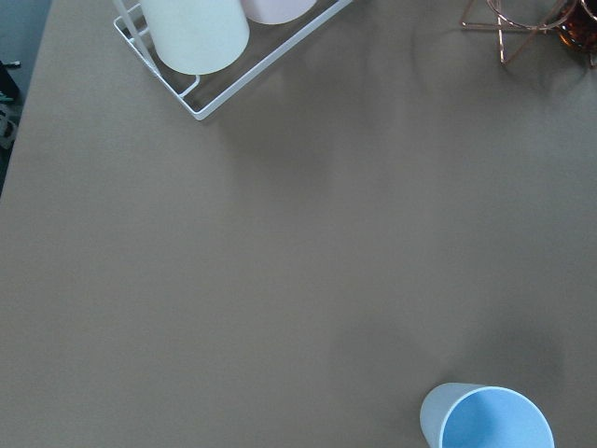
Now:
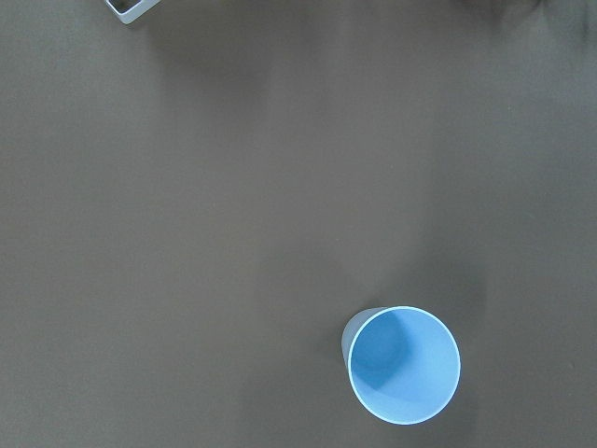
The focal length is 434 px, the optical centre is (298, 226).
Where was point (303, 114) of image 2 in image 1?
[366, 192]
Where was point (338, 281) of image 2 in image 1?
[412, 356]
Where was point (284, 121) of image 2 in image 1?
[349, 200]
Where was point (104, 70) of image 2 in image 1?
[180, 163]
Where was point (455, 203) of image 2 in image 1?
[523, 271]
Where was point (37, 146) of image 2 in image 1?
[121, 236]
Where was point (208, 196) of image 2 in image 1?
[280, 276]
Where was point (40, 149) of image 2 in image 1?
[124, 239]
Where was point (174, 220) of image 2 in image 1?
[250, 301]
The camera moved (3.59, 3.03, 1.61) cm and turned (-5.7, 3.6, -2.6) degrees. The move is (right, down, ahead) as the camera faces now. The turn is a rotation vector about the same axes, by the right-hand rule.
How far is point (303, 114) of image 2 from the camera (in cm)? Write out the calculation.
Match in image 1: (366, 192)
Lens distortion: small
Corrected for the turn = (366, 192) rotated by (5.7, -3.6, 2.6) degrees = (341, 151)
Shift in x = 341 - 303 = 38 px
Pixels from centre = 341 - 298 = 43 px
Depth = (focal length * move right - pixels from centre * move ahead) / shift = (434 * 3.59 - 43 * 1.61) / 38 = (1558.06 - 69.23) / 38 = 1488.83 / 38 = 39.2 cm
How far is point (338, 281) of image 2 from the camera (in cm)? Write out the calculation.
Match in image 1: (412, 356)
Lens distortion: small
Corrected for the turn = (412, 356) rotated by (5.7, -3.6, 2.6) degrees = (376, 313)
Shift in x = 376 - 338 = 38 px
Pixels from centre = 376 - 298 = 78 px
Depth = (focal length * move right - pixels from centre * move ahead) / shift = (434 * 3.59 - 78 * 1.61) / 38 = (1558.06 - 125.58) / 38 = 1432.48 / 38 = 37.7 cm
